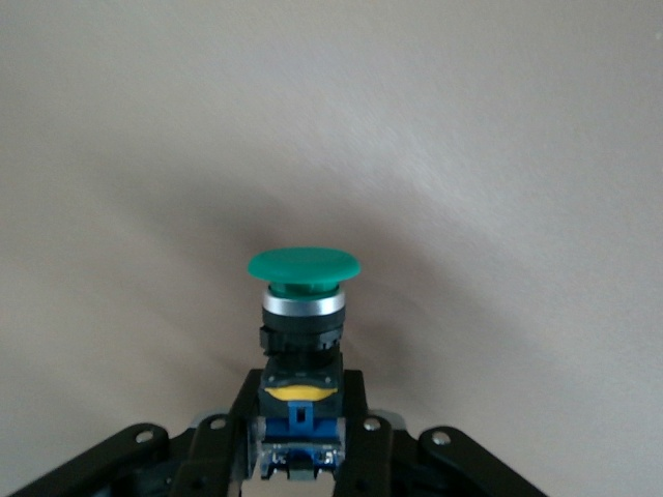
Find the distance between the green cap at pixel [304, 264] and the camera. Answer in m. around 0.134 m
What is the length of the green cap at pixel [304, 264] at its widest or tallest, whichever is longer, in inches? around 1.4 in
